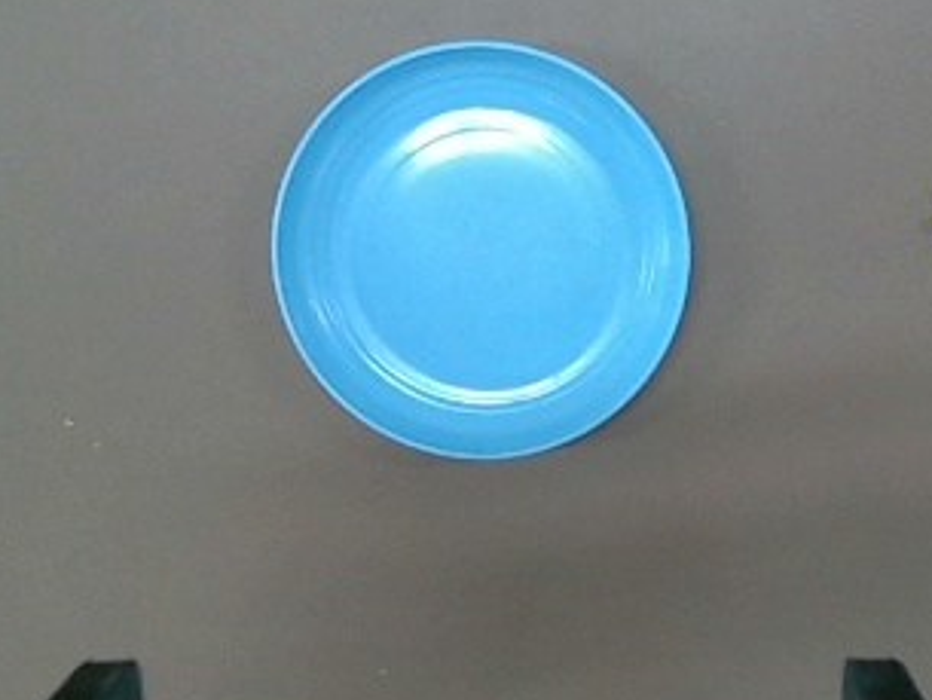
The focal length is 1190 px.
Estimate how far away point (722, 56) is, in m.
0.572
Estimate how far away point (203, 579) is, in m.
0.596
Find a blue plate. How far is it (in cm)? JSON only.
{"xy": [484, 255], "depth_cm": 57.4}
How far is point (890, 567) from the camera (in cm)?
58.7
